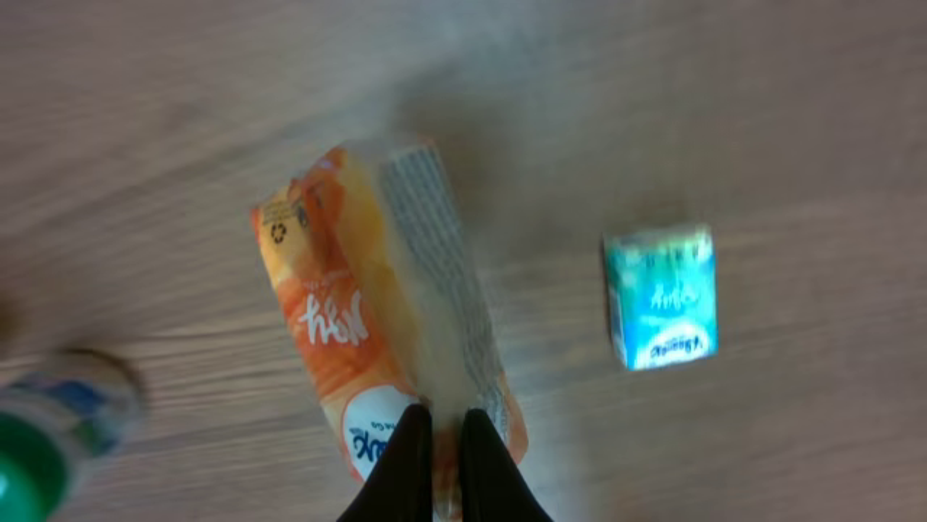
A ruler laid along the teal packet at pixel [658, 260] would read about 76 millimetres.
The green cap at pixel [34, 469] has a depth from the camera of 218 millimetres.
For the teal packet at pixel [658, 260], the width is 54 millimetres.
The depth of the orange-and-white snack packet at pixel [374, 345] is 88 millimetres.
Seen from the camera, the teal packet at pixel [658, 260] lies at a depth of 244 millimetres.
